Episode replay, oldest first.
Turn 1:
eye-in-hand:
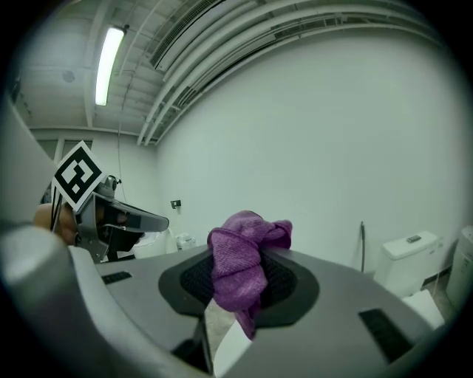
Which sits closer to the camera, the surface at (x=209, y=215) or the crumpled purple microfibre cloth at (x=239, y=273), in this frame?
The crumpled purple microfibre cloth at (x=239, y=273).
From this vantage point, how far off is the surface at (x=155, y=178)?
About 2.41 meters.
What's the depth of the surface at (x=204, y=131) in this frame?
About 1.33 meters.
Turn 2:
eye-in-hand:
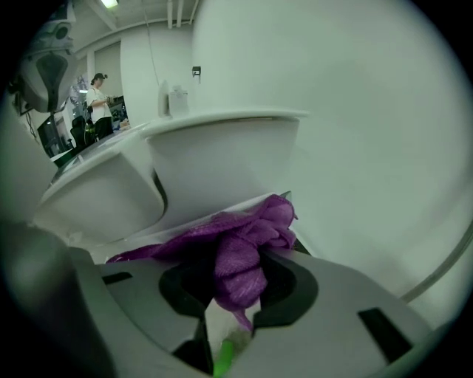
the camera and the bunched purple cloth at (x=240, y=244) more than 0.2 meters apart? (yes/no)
No.
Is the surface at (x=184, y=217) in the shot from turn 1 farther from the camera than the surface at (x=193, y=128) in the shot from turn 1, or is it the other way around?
The surface at (x=184, y=217) in the shot from turn 1.
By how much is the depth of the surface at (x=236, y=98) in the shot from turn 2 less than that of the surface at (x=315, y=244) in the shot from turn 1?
0.12 meters.
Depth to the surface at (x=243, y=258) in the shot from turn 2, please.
About 0.08 meters.
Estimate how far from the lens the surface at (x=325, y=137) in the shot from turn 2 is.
About 0.24 meters.
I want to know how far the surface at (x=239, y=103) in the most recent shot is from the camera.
About 0.57 meters.
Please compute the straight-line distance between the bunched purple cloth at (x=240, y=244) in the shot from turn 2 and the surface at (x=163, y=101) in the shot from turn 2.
About 1.24 meters.
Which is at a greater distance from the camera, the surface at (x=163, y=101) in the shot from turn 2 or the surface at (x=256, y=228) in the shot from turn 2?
The surface at (x=163, y=101) in the shot from turn 2.
